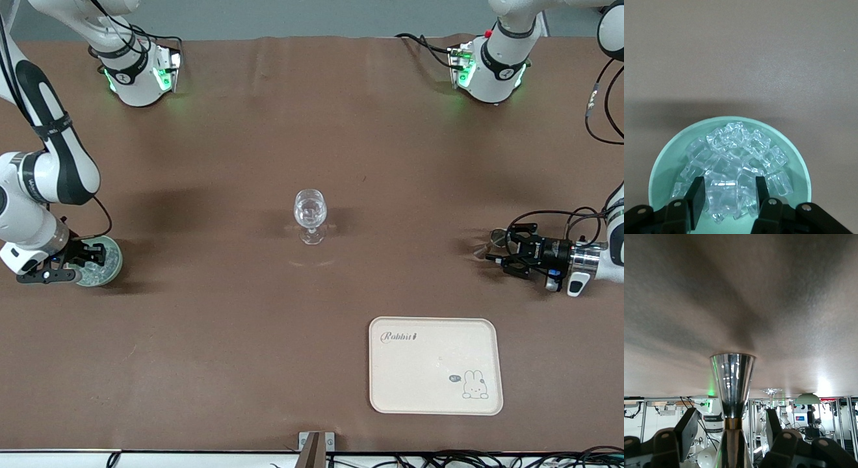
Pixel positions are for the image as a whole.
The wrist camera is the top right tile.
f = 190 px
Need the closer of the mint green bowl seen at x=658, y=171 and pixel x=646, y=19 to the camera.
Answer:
mint green bowl seen at x=658, y=171
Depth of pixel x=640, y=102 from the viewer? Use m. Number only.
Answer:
0.197
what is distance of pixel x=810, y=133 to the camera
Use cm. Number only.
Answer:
19.8
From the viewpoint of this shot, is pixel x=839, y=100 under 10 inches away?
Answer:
Yes
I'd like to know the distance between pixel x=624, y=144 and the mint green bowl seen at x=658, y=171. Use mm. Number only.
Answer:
72
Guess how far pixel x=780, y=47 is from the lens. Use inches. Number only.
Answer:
7.5
